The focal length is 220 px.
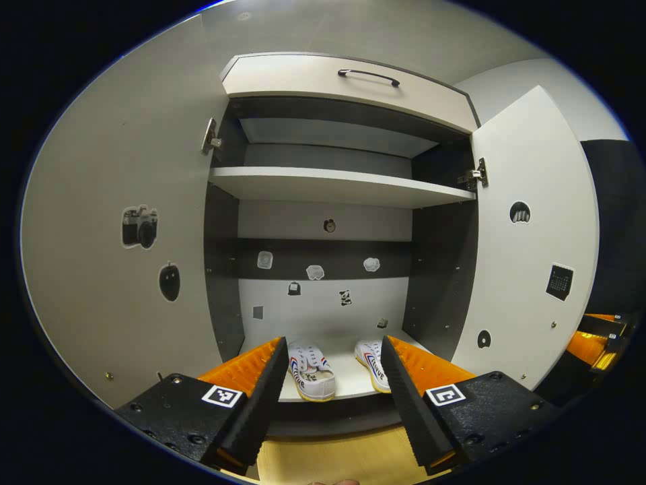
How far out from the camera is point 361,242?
1.788 feet

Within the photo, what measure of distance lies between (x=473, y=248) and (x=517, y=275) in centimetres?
12.7

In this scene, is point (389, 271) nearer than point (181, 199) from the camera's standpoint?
No

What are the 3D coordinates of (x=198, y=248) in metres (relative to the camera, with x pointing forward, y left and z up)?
(0.271, 0.179, -0.009)

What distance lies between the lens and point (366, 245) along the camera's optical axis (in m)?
0.55

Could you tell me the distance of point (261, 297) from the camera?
0.51 m

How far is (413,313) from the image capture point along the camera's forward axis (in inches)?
21.44

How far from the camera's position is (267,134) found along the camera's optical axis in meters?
0.44

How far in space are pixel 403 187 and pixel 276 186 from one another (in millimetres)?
217

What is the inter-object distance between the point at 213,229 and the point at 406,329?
1.946ft

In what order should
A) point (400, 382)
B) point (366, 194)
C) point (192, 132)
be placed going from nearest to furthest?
1. point (400, 382)
2. point (192, 132)
3. point (366, 194)

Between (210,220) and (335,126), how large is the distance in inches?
12.98

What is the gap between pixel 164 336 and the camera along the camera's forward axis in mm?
157

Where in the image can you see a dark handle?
(367,75)

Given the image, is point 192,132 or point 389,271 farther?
point 389,271

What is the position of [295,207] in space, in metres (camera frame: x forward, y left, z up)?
(0.506, 0.066, 0.096)

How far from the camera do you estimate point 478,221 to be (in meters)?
0.34

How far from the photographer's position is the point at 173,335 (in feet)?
0.57
